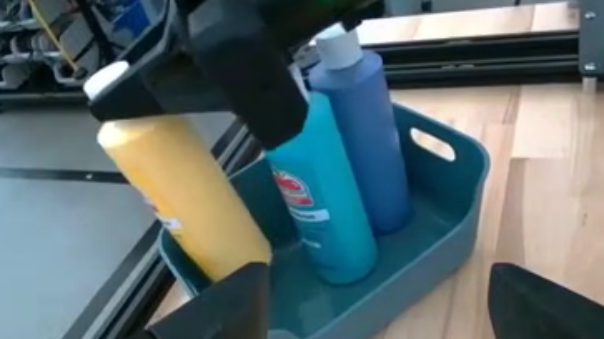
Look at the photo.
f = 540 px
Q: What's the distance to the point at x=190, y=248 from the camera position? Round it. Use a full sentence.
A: The point at x=190, y=248 sits 35 centimeters from the camera.
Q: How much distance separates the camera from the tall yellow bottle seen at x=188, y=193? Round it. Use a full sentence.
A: The depth of the tall yellow bottle seen at x=188, y=193 is 33 centimeters.
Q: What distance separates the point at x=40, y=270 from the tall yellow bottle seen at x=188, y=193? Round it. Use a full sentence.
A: The Euclidean distance from the point at x=40, y=270 to the tall yellow bottle seen at x=188, y=193 measures 192 centimeters.
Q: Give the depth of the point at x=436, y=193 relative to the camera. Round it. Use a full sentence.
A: Seen from the camera, the point at x=436, y=193 lies at a depth of 41 centimeters.
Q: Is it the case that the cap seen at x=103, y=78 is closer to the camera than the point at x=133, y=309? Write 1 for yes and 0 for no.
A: 1
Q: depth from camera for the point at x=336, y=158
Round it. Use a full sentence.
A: The point at x=336, y=158 has a depth from the camera of 33 centimeters.
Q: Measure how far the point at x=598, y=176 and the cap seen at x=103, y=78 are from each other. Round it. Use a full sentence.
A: The point at x=598, y=176 and the cap seen at x=103, y=78 sit about 35 centimeters from each other.
